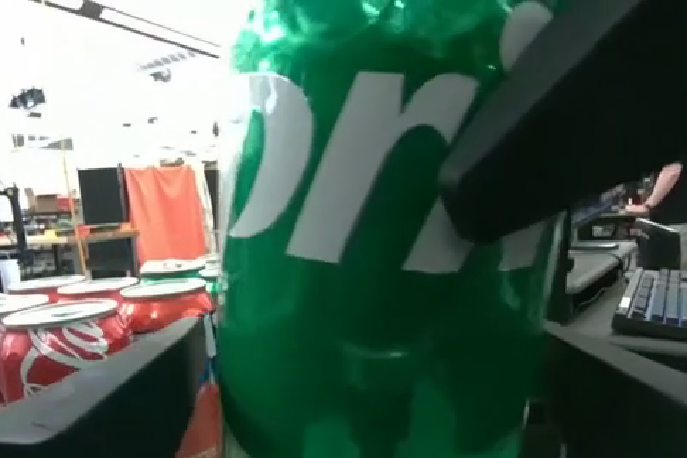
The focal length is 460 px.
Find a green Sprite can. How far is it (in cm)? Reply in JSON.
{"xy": [380, 313], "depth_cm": 7.0}
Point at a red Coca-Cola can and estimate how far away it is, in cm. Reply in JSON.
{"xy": [65, 334], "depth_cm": 22.2}
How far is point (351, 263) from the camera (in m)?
0.07
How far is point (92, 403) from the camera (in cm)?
6.5
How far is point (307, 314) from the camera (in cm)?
7.3
